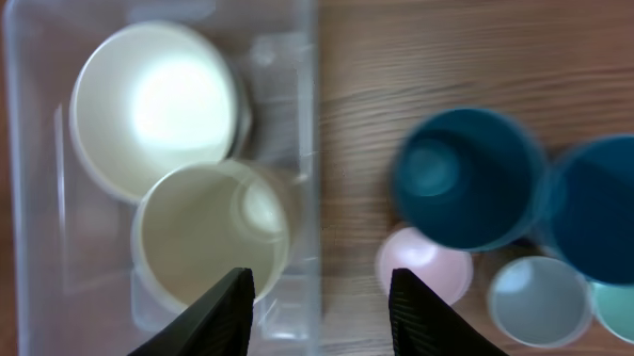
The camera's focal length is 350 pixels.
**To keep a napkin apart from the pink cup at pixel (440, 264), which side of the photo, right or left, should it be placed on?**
Left

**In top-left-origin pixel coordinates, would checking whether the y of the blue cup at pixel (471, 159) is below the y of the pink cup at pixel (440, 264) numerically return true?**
Yes

